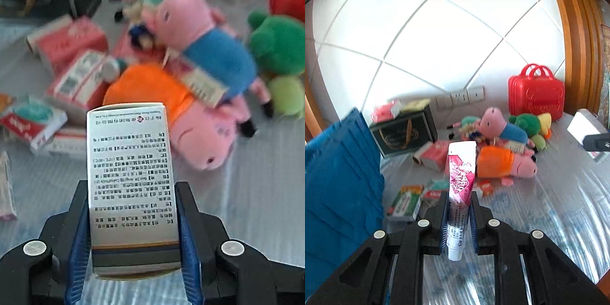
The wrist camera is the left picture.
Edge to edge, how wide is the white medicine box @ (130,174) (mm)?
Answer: Maybe 30 millimetres.
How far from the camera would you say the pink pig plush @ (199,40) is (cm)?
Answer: 41.6 centimetres from the camera.
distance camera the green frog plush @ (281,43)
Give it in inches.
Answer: 17.0 inches, roughly.
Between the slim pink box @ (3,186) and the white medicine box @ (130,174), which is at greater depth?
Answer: The slim pink box lies farther out.
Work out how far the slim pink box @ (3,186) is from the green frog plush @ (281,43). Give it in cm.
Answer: About 47.6 centimetres apart.
